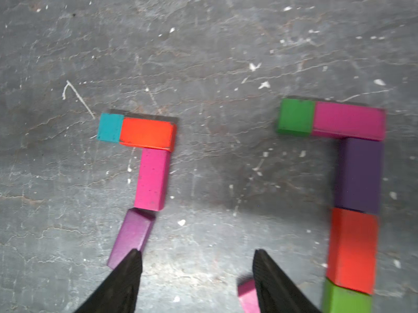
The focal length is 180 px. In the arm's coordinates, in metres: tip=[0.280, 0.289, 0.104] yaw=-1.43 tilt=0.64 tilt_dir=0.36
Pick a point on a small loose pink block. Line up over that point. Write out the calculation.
Small loose pink block: pixel (247, 298)
Where the gripper would land: (215, 223)
Error right in the image ≈ 0.031 m
Error up in the image ≈ -0.058 m
Image right, in the arm's axes = (cos(yaw), sin(yaw)) = (cos(-1.43), sin(-1.43)) = (0.140, -0.990)
Image up, in the arm's axes = (-sin(yaw), cos(yaw)) = (0.990, 0.140)
Move = error right × image right + error up × image up = 0.031 × (0.140, -0.990) + (-0.058) × (0.990, 0.140) = (-0.053, -0.039) m
Goal = tip + move = (0.280, 0.289) + (-0.053, -0.039) = (0.227, 0.250) m
Distance to move = √((-0.053)² + (-0.039)²) = 0.066 m
Lined up before moving (within 0.02 m)? 0.066 ≥ 0.02, so no
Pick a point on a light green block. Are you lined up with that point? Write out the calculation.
Light green block: pixel (346, 300)
Where the gripper would land: (215, 223)
Error right in the image ≈ 0.113 m
Error up in the image ≈ -0.051 m
Image right, in the arm's axes = (cos(yaw), sin(yaw)) = (cos(-1.43), sin(-1.43)) = (0.140, -0.990)
Image up, in the arm's axes = (-sin(yaw), cos(yaw)) = (0.990, 0.140)
Move = error right × image right + error up × image up = 0.113 × (0.140, -0.990) + (-0.051) × (0.990, 0.140) = (-0.035, -0.119) m
Goal = tip + move = (0.280, 0.289) + (-0.035, -0.119) = (0.245, 0.170) m
Distance to move = √((-0.035)² + (-0.119)²) = 0.124 m
Lined up (within 0.02 m)? 0.124 ≥ 0.02, so no
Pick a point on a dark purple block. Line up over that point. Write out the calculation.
Dark purple block: pixel (359, 175)
Where the gripper would land: (215, 223)
Error right in the image ≈ 0.130 m
Error up in the image ≈ 0.047 m
Image right, in the arm's axes = (cos(yaw), sin(yaw)) = (cos(-1.43), sin(-1.43)) = (0.140, -0.990)
Image up, in the arm's axes = (-sin(yaw), cos(yaw)) = (0.990, 0.140)
Move = error right × image right + error up × image up = 0.130 × (0.140, -0.990) + 0.047 × (0.990, 0.140) = (0.065, -0.122) m
Goal = tip + move = (0.280, 0.289) + (0.065, -0.122) = (0.345, 0.167) m
Distance to move = √(0.065² + (-0.122)²) = 0.138 m
Lined up before moving (within 0.02 m)? 0.138 ≥ 0.02, so no
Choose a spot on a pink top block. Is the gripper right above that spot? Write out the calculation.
Pink top block: pixel (348, 121)
Where the gripper would land: (215, 223)
Error right in the image ≈ 0.125 m
Error up in the image ≈ 0.094 m
Image right, in the arm's axes = (cos(yaw), sin(yaw)) = (cos(-1.43), sin(-1.43)) = (0.140, -0.990)
Image up, in the arm's axes = (-sin(yaw), cos(yaw)) = (0.990, 0.140)
Move = error right × image right + error up × image up = 0.125 × (0.140, -0.990) + 0.094 × (0.990, 0.140) = (0.111, -0.111) m
Goal = tip + move = (0.280, 0.289) + (0.111, -0.111) = (0.391, 0.178) m
Distance to move = √(0.111² + (-0.111)²) = 0.157 m
Lined up (within 0.02 m)? 0.157 ≥ 0.02, so no
